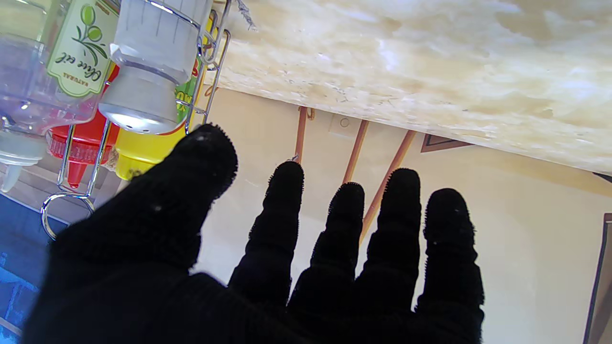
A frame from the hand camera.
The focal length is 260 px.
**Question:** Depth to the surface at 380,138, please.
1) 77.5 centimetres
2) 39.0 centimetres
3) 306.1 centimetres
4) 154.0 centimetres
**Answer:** 2

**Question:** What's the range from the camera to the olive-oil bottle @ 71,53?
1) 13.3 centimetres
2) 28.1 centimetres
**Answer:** 1

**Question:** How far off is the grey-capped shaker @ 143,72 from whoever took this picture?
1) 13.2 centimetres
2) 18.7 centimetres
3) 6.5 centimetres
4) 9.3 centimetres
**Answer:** 1

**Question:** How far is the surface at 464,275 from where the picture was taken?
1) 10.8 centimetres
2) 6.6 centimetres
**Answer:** 1

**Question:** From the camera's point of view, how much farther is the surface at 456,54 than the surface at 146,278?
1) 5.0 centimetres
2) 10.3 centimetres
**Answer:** 2

